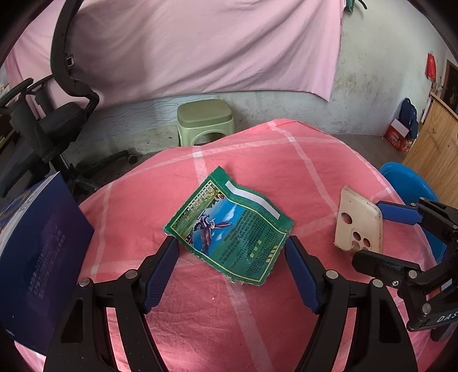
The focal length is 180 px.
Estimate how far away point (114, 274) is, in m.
0.09
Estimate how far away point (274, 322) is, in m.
0.08
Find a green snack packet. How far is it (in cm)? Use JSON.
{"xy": [229, 225], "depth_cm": 11.4}
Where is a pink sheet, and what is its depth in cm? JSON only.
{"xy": [209, 323], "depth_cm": 7.5}
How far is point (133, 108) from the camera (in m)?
0.70
